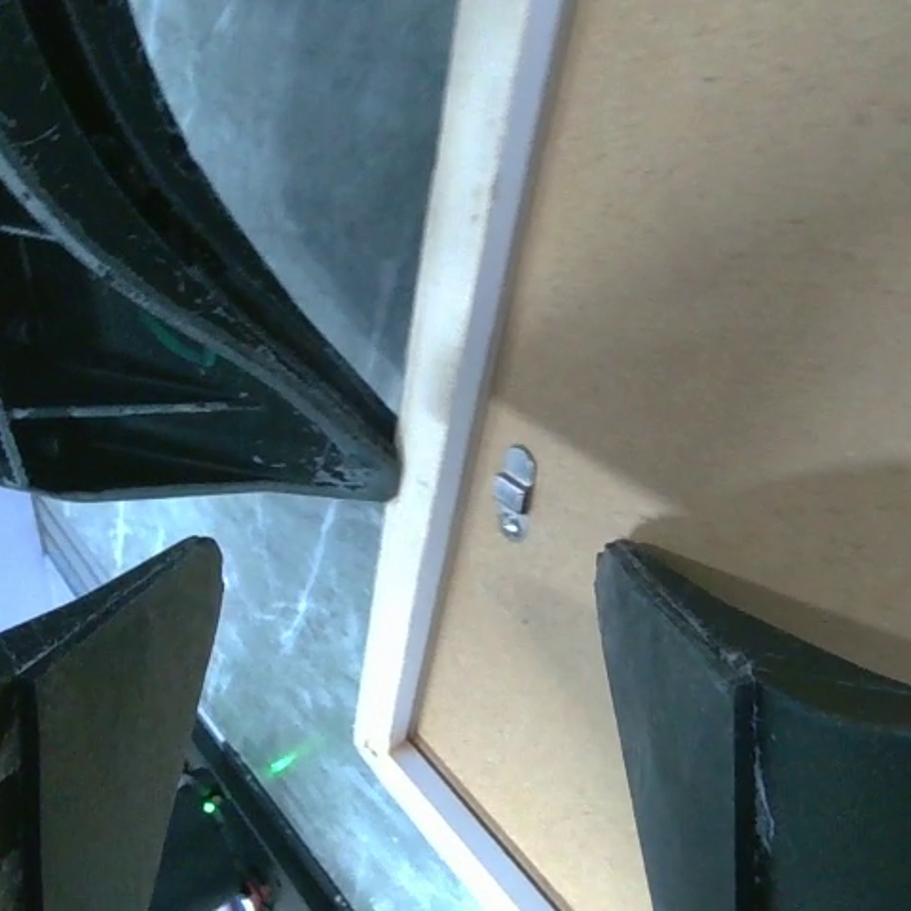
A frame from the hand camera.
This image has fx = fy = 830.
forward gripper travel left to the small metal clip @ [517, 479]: 2.3 centimeters
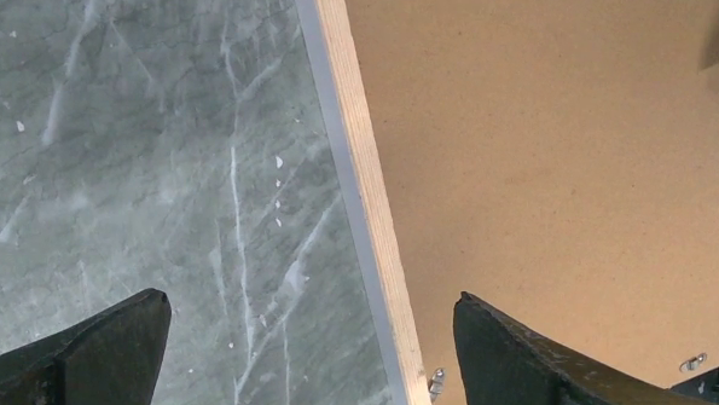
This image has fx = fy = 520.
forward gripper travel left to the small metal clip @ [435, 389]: 4.8 centimeters
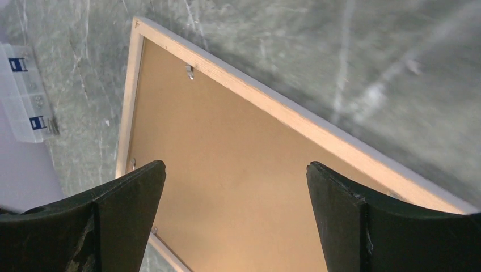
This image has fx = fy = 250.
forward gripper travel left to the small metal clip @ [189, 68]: 16.3 centimeters
